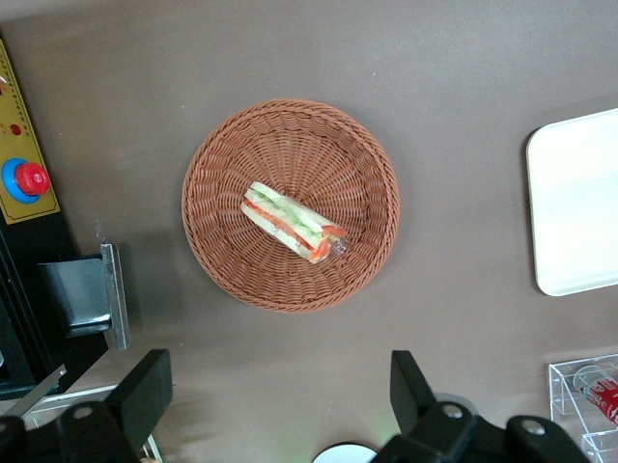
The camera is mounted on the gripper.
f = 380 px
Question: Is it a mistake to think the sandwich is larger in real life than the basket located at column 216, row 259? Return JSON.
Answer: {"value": "yes"}

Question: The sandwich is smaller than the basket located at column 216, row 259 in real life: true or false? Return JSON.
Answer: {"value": "true"}

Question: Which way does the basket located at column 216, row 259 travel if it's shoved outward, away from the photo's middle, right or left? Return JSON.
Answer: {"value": "left"}

